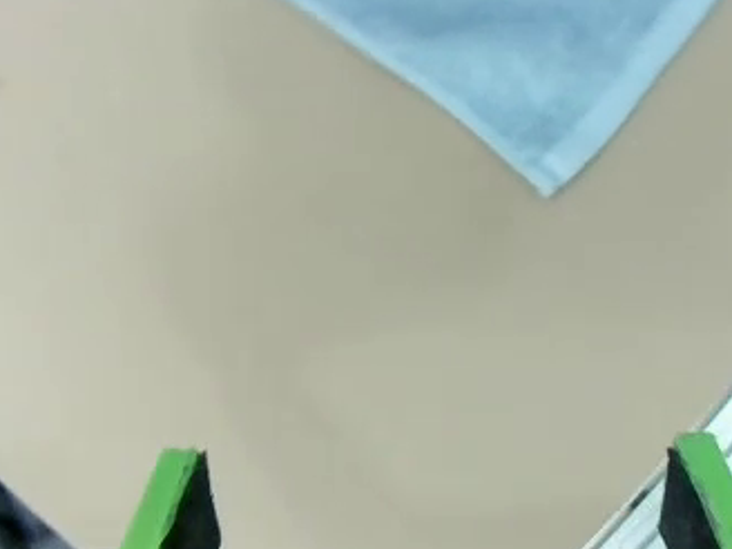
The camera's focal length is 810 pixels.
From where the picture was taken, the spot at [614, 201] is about 42.6 cm away.
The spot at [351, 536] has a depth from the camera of 51.0 cm.
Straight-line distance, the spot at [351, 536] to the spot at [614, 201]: 26.9 cm.
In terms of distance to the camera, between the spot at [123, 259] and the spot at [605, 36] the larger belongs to the spot at [123, 259].
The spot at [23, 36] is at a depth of 50.7 cm.
